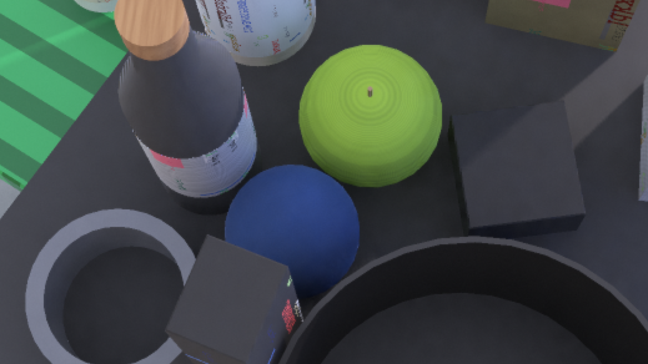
the bottle seen at x=184, y=101–the ball seen at x=297, y=225 distance	11 centimeters
range to the ball seen at x=297, y=225	72 centimeters
the bottle seen at x=184, y=101 camera distance	64 centimeters
